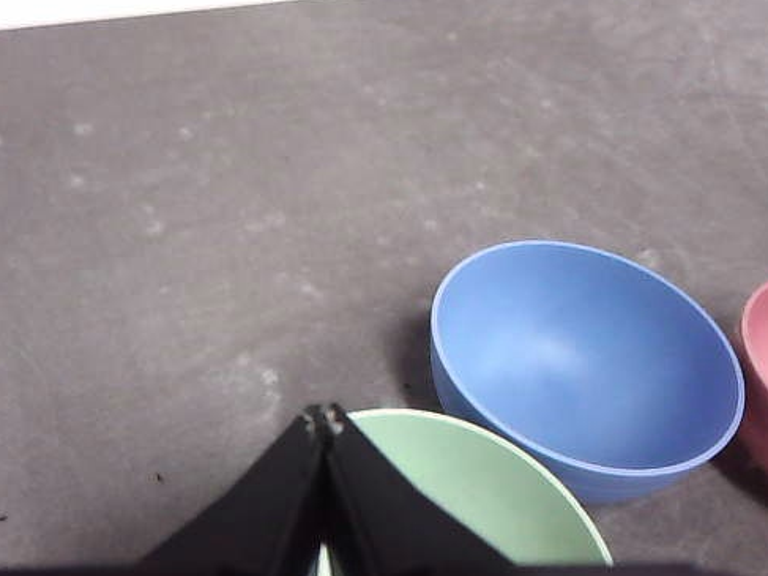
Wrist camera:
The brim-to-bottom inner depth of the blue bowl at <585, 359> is 2.8 inches.
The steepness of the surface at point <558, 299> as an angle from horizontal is 71 degrees.
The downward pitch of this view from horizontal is 44 degrees.
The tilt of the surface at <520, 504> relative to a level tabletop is 68 degrees.
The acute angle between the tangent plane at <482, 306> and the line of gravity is 19 degrees.
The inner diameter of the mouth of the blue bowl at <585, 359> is 5.7 inches.
